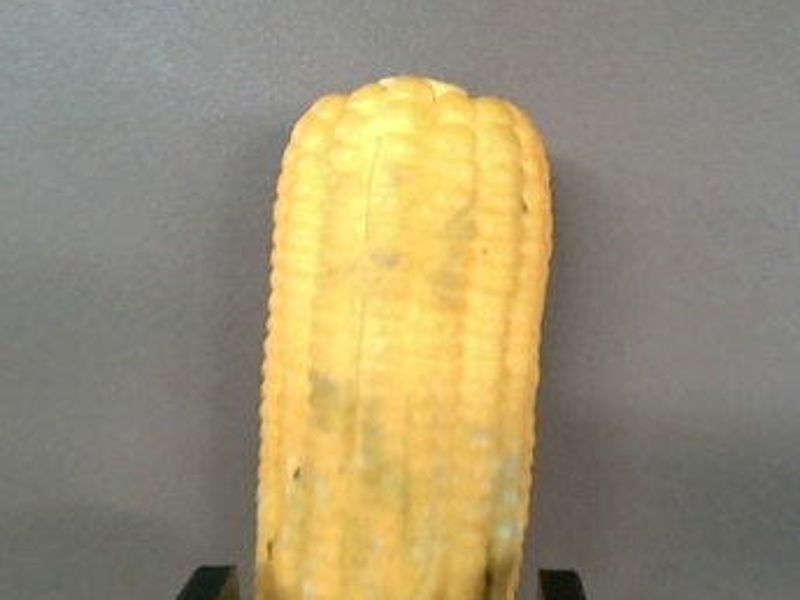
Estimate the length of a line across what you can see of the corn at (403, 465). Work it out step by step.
Physical size ≈ 4.7 cm
Opposite edges: (260, 455), (529, 474)
Size in pixels = √((529 - 260)² + (474 - 455)²) = 270 px
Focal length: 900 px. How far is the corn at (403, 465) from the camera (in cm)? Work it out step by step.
Distance from the camera = focal length × physical size / size in pixels = 900 × 4.7 / 270 = 15.7 cm
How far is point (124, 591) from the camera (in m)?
0.197
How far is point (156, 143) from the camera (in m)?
0.191
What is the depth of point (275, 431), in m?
0.155
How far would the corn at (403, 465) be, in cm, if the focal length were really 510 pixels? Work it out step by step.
Distance from the camera = focal length × physical size / size in pixels = 510 × 4.7 / 270 = 8.9 cm
